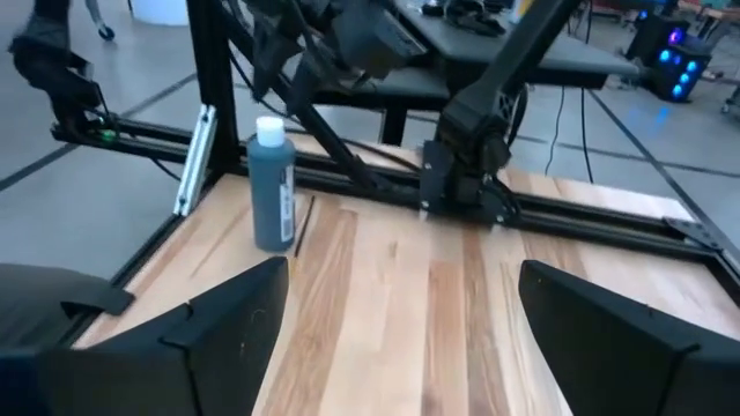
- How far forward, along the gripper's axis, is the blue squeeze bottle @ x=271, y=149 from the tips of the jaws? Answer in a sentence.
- The along-axis distance from the fingertips to the blue squeeze bottle @ x=271, y=149 works out to 286 mm.
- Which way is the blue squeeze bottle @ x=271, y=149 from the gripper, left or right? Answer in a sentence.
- Relative to the gripper, the blue squeeze bottle @ x=271, y=149 is on the left.
